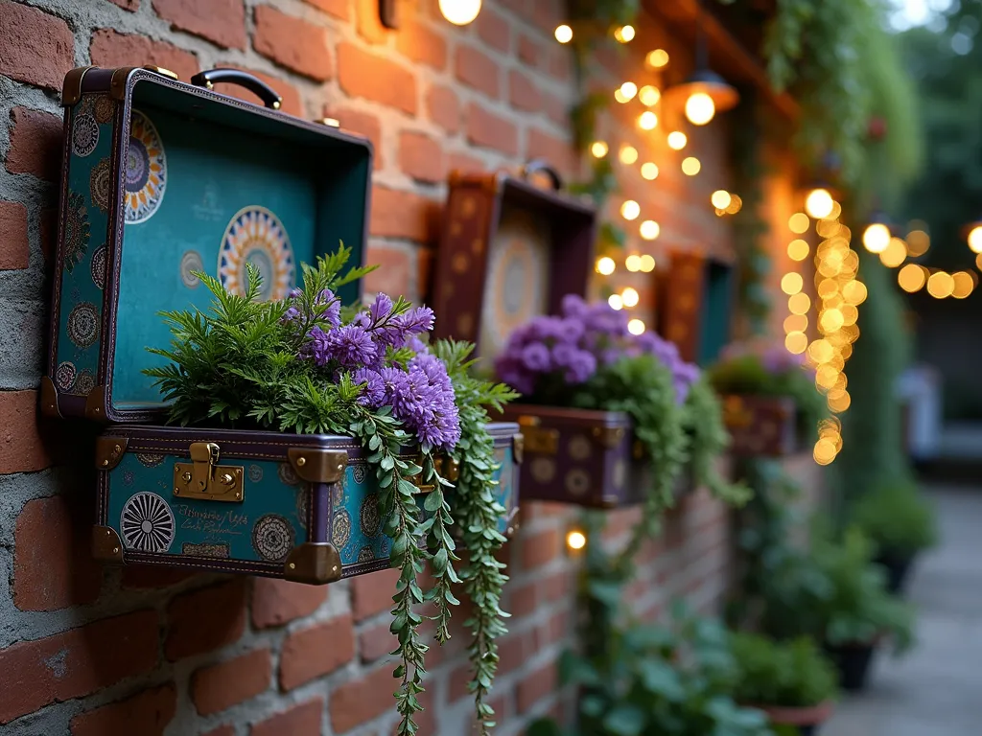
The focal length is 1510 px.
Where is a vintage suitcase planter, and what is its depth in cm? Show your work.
Pixel: (251, 499)
Edge pixels: (98, 499), (514, 499)
Apparent size = 514 - 98 = 416 px
Actual size: about 39.9 cm
Depth = focal length * actual size / apparent size = 1510 * 39.9 / 416 = 144.8 cm
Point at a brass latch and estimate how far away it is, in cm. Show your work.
Pixel: (207, 476)
Edge pixels: (174, 464), (244, 488)
Apparent size = sqrt((244 - 174)^2 + (488 - 464)^2) = 74 px
Actual size: about 7.1 cm
Depth = focal length * actual size / apparent size = 1510 * 7.1 / 74 = 144.9 cm
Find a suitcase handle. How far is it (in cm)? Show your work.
Pixel: (241, 81)
Edge pixels: (198, 73), (282, 98)
Apparent size = sqrt((282 - 198)^2 + (98 - 73)^2) = 88 px
Actual size: about 9.6 cm
Depth = focal length * actual size / apparent size = 1510 * 9.6 / 88 = 164.7 cm
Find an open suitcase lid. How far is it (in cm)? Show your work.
Pixel: (182, 218)
Edge pixels: (41, 401), (283, 115)
Apparent size = sqrt((283 - 41)^2 + (401 - 115)^2) = 375 px
Actual size: about 39.6 cm
Depth = focal length * actual size / apparent size = 1510 * 39.6 / 375 = 159.5 cm
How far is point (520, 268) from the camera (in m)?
2.356
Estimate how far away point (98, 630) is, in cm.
158.0
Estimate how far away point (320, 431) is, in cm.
144.5
